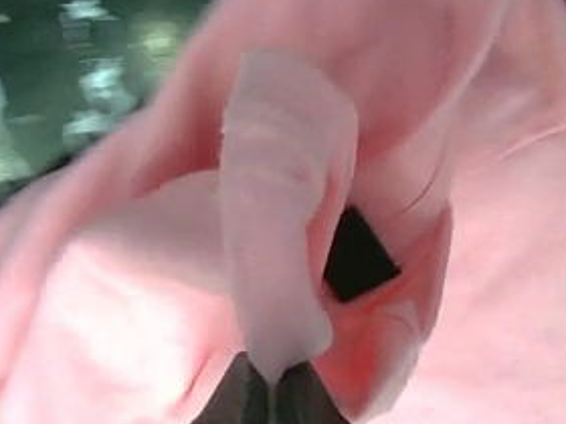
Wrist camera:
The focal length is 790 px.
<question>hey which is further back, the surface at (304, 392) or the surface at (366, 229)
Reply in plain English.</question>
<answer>Of the surface at (304, 392) and the surface at (366, 229), the one farther from the camera is the surface at (366, 229).</answer>
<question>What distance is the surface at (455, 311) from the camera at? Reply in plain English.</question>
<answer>In this image, the depth of the surface at (455, 311) is roughly 0.232 meters.</answer>
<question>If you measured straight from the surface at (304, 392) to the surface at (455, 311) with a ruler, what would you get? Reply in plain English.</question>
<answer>As the crow flies, the surface at (304, 392) to the surface at (455, 311) is 0.123 meters.</answer>
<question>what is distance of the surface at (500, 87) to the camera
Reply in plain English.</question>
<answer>The distance from the camera to the surface at (500, 87) is 0.200 meters.</answer>
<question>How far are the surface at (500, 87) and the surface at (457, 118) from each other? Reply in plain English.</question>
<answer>A string stretched from the surface at (500, 87) to the surface at (457, 118) would measure 0.013 meters.</answer>
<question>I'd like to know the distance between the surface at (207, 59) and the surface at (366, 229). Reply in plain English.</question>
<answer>The direct distance between the surface at (207, 59) and the surface at (366, 229) works out to 0.061 meters.</answer>
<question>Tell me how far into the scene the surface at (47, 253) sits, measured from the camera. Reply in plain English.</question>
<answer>Along the camera's viewing axis, the surface at (47, 253) is 0.232 meters out.</answer>
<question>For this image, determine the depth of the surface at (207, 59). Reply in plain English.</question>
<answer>The surface at (207, 59) sits 0.208 meters from the camera.</answer>
